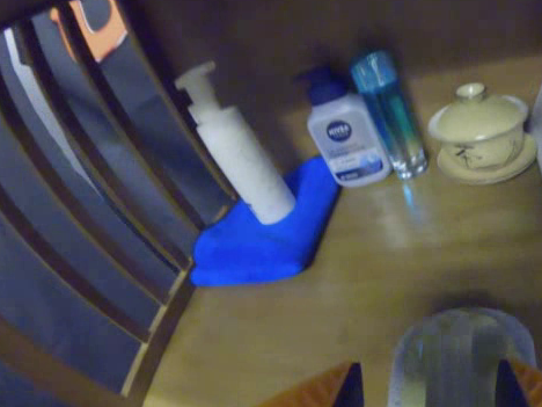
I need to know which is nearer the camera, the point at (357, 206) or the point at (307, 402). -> the point at (307, 402)
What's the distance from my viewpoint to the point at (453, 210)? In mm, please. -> 263 mm
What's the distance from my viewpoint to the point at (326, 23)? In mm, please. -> 292 mm
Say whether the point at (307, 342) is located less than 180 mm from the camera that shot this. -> no
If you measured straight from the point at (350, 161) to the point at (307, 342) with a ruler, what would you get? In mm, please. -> 190 mm
